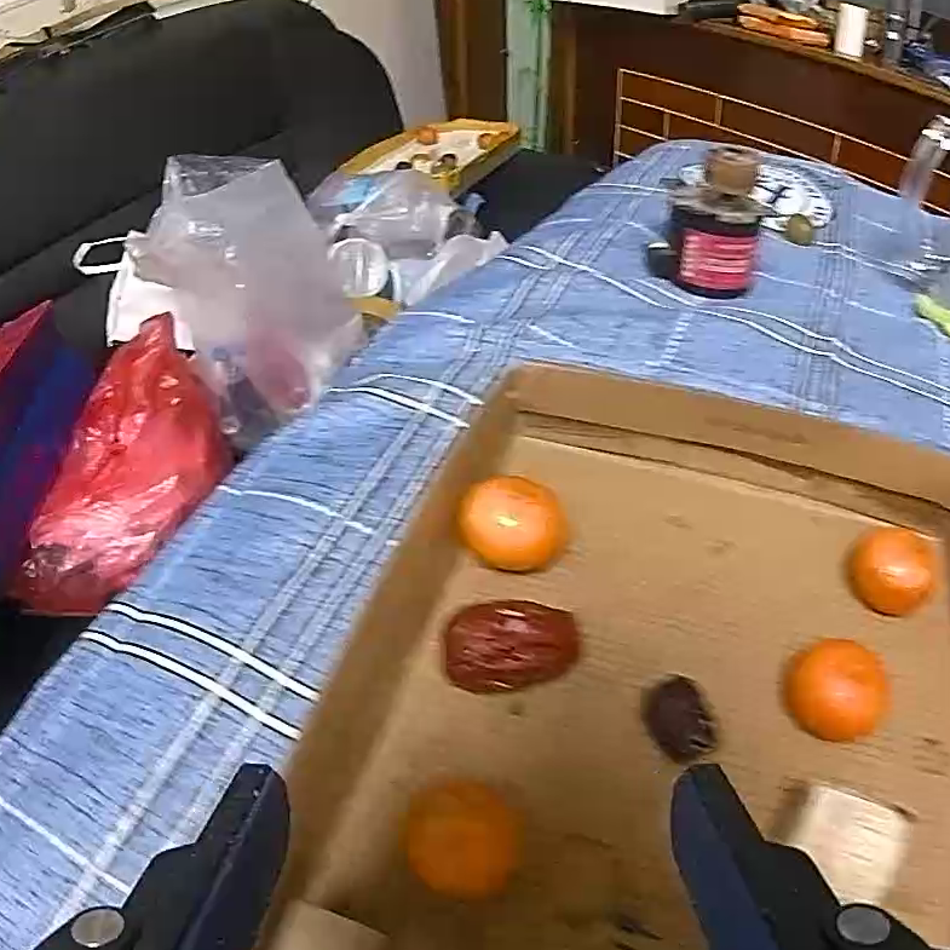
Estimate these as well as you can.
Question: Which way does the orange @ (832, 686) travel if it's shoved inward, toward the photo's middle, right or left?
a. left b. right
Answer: a

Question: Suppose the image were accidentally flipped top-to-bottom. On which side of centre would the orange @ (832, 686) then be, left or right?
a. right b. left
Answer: a

